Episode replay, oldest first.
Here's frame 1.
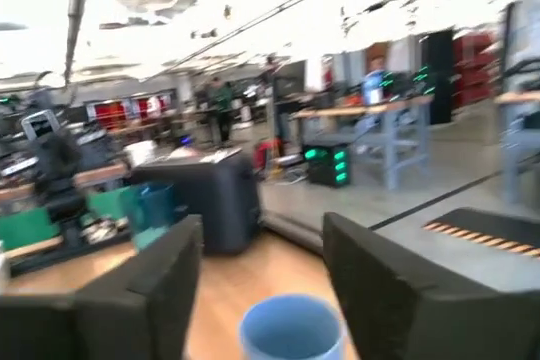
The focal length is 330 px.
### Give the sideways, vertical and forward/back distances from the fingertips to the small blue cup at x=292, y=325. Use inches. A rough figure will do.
right by 2, down by 6 and forward by 5

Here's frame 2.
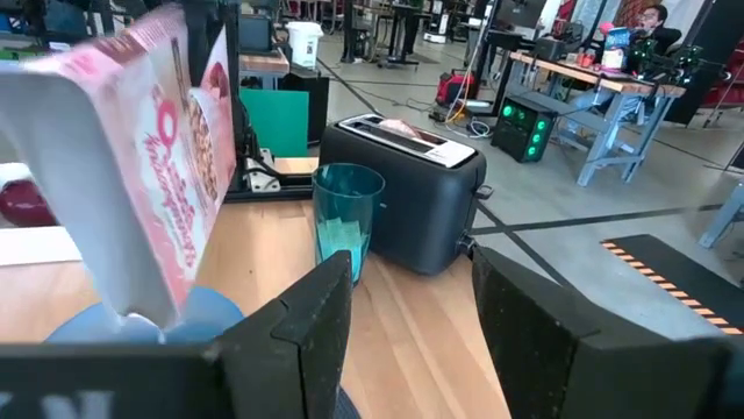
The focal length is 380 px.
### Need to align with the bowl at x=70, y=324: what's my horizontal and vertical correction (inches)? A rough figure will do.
left by 11 and down by 6

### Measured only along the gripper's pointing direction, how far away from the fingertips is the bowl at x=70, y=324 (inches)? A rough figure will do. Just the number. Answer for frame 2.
7

